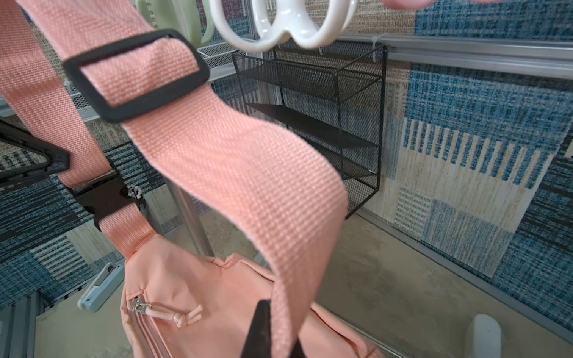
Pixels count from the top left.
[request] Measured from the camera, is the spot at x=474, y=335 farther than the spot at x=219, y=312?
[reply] yes
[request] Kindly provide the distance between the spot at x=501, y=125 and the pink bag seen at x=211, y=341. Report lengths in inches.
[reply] approx 18.9 inches
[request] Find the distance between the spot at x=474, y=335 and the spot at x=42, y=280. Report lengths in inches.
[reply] Approximately 35.3 inches.
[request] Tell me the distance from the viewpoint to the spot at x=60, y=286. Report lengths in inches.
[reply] About 24.6 inches.
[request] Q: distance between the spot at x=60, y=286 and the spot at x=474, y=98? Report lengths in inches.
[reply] Best guess: 38.3 inches.
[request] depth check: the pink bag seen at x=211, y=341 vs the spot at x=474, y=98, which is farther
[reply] Looks like the spot at x=474, y=98.
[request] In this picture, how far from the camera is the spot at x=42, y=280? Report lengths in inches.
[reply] It's about 23.4 inches away.
